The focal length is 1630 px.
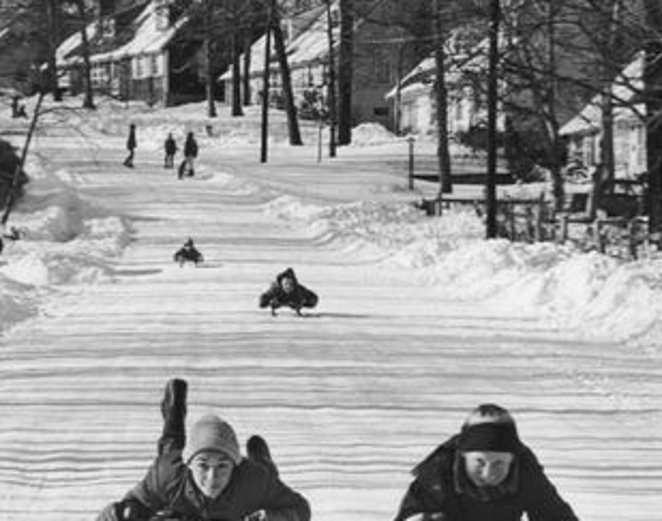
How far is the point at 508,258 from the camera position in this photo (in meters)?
27.6

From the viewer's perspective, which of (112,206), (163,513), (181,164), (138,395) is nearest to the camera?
(163,513)

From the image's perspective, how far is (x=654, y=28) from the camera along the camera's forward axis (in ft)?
121

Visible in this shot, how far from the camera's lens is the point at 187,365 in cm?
1490

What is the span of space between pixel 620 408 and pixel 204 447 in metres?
5.79

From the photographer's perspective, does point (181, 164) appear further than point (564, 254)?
Yes

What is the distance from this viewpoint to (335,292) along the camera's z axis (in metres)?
25.2

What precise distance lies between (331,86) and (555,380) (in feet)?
217

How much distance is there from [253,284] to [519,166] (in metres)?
44.6

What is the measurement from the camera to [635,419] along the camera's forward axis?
38.5ft

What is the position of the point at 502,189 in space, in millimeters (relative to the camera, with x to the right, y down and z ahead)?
(6890, -2855, 65661)

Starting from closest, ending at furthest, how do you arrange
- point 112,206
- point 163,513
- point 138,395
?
point 163,513 → point 138,395 → point 112,206

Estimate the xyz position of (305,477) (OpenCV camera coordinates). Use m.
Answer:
(-0.15, 1.21, 9.26)

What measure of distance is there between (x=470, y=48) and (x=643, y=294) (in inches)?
1128

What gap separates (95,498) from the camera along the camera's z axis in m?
8.58

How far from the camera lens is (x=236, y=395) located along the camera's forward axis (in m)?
12.7

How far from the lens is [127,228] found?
44.9 meters

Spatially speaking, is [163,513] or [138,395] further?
[138,395]

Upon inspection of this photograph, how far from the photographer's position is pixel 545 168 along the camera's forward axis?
70092mm

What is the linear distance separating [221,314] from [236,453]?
43.3 feet

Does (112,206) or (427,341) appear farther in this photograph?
(112,206)

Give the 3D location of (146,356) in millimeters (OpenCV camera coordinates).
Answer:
(-1769, 922, 15690)

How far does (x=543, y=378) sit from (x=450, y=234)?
26.1 metres
